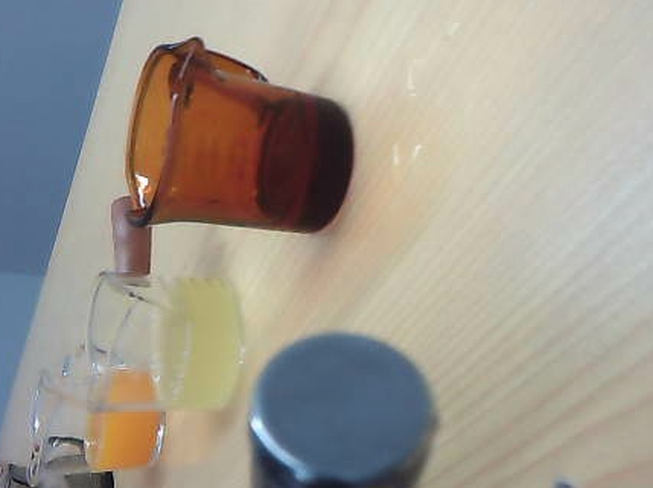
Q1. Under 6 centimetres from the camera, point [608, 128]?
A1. Nope.

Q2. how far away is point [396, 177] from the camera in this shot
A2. 20.9 centimetres.

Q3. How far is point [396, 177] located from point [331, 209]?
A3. 3.6 centimetres.

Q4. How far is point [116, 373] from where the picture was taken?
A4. 30.2 centimetres.

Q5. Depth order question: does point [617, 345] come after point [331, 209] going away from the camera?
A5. Nope.

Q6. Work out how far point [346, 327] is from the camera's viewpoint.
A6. 22.7 centimetres.

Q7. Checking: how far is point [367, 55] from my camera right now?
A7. 23.2 centimetres.

